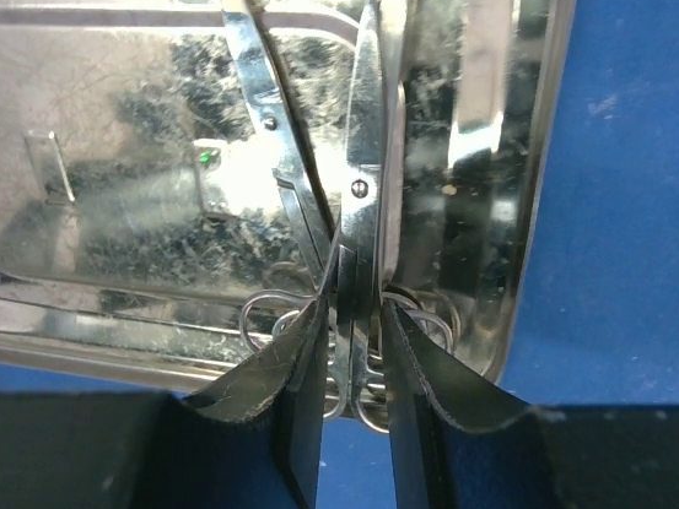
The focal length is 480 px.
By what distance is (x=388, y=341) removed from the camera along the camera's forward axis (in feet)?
0.433

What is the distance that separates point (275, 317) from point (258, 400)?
0.312 feet

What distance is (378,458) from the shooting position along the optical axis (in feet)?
0.604

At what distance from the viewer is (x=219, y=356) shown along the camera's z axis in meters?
0.182

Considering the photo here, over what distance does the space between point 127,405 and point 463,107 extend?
11.3 cm

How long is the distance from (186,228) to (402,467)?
104 mm

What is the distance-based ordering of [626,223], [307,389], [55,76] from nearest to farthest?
[307,389] → [626,223] → [55,76]

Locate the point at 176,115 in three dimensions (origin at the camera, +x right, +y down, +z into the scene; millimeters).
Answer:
(-48, -41, 145)

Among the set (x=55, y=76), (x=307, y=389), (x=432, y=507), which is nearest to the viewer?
(x=432, y=507)

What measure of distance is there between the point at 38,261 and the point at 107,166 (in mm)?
56

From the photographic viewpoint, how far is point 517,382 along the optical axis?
6.19 inches

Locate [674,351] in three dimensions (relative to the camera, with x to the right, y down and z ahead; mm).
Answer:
(101, 29, 140)

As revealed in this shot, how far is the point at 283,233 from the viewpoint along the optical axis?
0.154m

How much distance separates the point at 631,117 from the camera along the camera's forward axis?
0.116 metres

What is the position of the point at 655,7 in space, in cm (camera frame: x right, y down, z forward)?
(7.1, -5.6, 10.5)

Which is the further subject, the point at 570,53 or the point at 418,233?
the point at 418,233

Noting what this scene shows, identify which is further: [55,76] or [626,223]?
[55,76]

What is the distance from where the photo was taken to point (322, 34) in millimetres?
125

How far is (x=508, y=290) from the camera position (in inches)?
5.60

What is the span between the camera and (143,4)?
0.435 ft

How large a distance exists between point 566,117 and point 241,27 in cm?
8.8

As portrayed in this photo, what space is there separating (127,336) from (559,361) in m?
0.158
